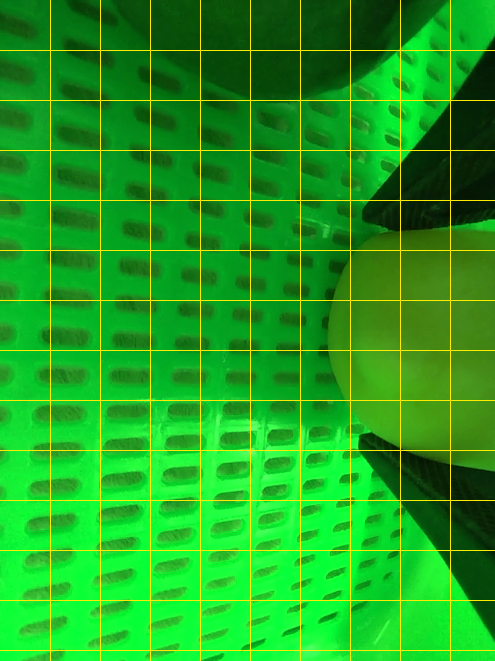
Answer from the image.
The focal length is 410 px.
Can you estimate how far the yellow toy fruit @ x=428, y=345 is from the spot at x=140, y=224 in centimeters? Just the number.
5.5
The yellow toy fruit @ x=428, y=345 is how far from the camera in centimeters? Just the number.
6.7
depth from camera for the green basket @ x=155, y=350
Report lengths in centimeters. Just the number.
7.8
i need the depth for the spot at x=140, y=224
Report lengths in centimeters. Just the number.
7.4
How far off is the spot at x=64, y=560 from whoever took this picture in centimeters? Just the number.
7.4
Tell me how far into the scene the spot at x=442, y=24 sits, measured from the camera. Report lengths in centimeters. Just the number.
10.4
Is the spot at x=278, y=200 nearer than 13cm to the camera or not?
Yes.
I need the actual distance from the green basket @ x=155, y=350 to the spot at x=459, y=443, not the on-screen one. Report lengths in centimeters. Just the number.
5.8
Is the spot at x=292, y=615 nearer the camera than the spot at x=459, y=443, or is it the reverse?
spot at x=459, y=443
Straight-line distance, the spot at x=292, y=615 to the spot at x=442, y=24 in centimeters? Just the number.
15.7
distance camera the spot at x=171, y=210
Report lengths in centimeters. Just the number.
7.6
